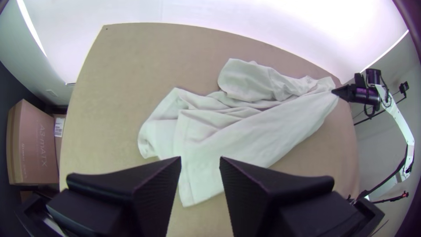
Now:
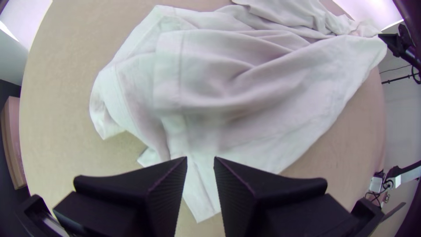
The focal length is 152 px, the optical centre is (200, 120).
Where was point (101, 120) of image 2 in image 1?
[145, 149]
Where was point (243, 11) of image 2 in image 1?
[223, 95]
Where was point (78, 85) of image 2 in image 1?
[127, 126]
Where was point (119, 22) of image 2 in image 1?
[153, 93]
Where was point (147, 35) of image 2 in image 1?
[171, 107]
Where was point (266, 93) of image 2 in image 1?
[229, 143]
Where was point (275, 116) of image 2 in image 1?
[234, 155]
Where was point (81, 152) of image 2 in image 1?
[126, 164]
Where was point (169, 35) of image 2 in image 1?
[184, 111]
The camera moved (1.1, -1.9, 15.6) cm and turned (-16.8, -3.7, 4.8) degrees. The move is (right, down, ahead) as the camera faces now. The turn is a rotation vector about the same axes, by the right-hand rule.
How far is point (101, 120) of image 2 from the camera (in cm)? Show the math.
Same point in image 1: (145, 149)
Lens distortion: too large to triangulate
Depth by eye ≈ 12.4 cm
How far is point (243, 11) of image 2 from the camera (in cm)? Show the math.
Same point in image 1: (223, 95)
Lens distortion: too large to triangulate
Depth by eye ≈ 14.9 cm
